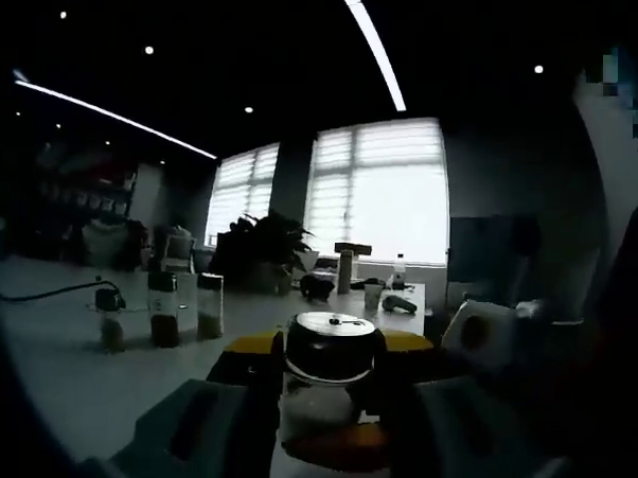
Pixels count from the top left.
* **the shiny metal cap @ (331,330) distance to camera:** 0.097 metres
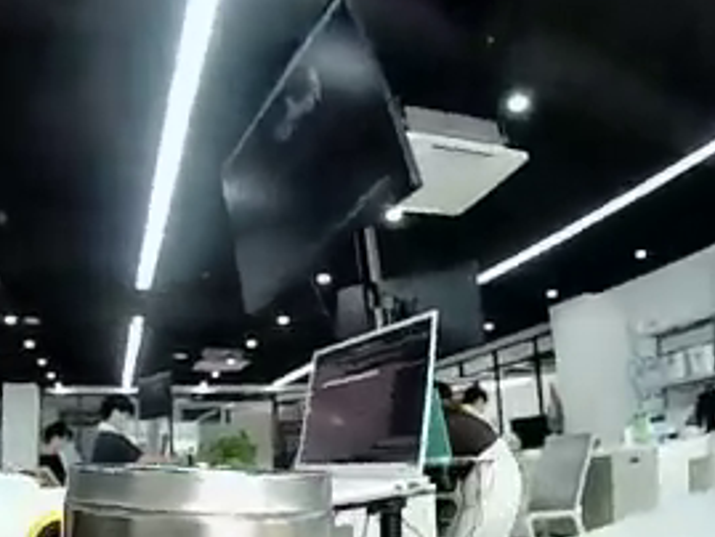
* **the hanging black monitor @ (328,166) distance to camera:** 0.887 metres
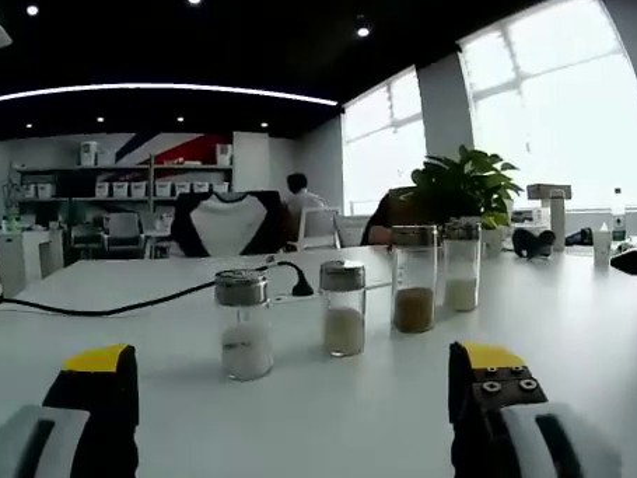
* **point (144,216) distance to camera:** 4.082 metres
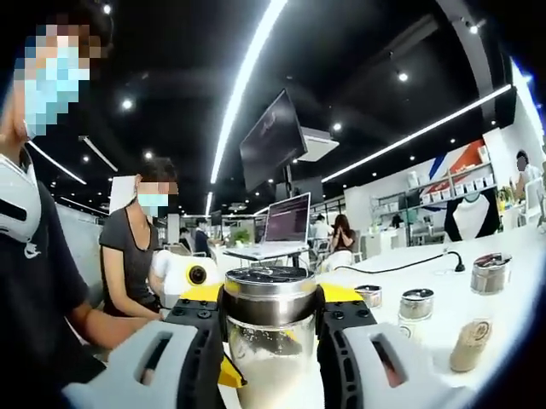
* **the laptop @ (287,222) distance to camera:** 0.881 metres
